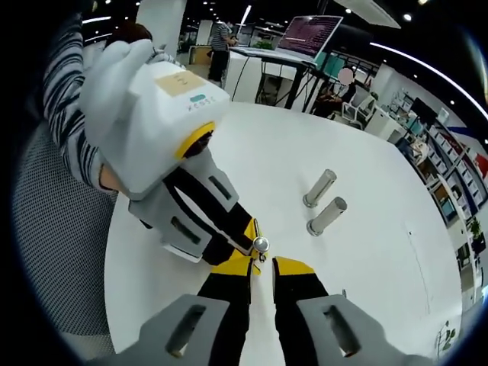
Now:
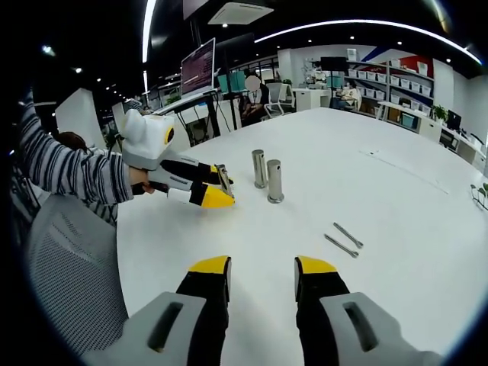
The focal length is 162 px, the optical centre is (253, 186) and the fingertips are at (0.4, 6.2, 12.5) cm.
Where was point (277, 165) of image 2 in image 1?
[342, 210]
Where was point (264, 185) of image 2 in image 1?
[312, 206]
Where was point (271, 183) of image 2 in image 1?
[323, 215]
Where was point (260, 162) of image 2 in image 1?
[326, 185]
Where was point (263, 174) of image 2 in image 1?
[319, 196]
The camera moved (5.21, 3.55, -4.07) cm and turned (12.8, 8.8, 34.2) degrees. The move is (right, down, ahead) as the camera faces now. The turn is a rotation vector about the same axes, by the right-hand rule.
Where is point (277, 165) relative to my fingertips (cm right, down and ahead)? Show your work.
In image 1: (342, 210)
Lens distortion: too large to triangulate
Estimated depth: about 21.5 cm
Right of the camera = (x - centre x) * depth / focal length = (277 - 253) * 21.5 / 162 = 3.2 cm
Down from the camera = (y - centre y) * depth / focal length = (165 - 186) * 21.5 / 162 = -2.8 cm
From the fingertips = (right, down, depth) - fingertips = (3.2, -2.8, 21.5) - (0.4, 6.2, 12.5) = (2.8, -9.0, 9.0) cm
Between the fingers? no
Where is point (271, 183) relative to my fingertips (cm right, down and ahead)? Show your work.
In image 1: (323, 215)
Lens distortion: too large to triangulate
Estimated depth: about 23.3 cm
Right of the camera = (x - centre x) * depth / focal length = (271 - 253) * 23.3 / 162 = 2.6 cm
Down from the camera = (y - centre y) * depth / focal length = (183 - 186) * 23.3 / 162 = -0.4 cm
From the fingertips = (right, down, depth) - fingertips = (2.6, -0.4, 23.3) - (0.4, 6.2, 12.5) = (2.2, -6.6, 10.8) cm
Between the fingers? no
